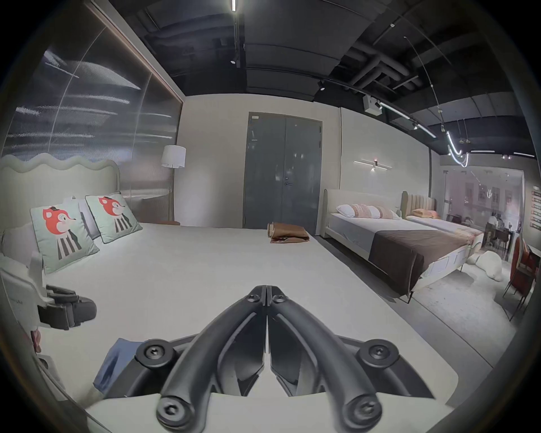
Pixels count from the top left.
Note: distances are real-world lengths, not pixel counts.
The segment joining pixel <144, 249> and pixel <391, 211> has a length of three hundred eighty-seven centimetres.
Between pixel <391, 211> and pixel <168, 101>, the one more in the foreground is pixel <168, 101>.
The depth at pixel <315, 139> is two hundred eighty-seven centimetres.
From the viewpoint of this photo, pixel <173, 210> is two hundred seventy-six centimetres away.
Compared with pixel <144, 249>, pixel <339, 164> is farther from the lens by two hundred twenty-seven centimetres.
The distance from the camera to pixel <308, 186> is three hundred four centimetres.
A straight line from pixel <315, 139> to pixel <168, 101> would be two hundred eighty-eight centimetres long.
